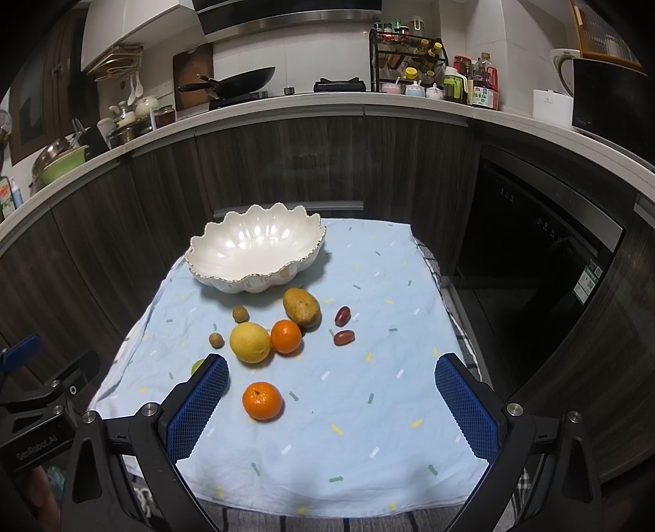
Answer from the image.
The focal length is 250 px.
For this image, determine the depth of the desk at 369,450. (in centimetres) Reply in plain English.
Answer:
I'd say 22.7 centimetres.
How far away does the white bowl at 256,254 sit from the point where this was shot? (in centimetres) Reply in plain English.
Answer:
Its depth is about 52.9 centimetres.
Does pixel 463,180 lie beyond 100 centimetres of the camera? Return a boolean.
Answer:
False
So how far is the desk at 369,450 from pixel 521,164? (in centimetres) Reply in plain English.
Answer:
68.7 centimetres or so.
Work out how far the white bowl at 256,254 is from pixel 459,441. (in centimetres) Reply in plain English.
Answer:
I'd say 50.0 centimetres.
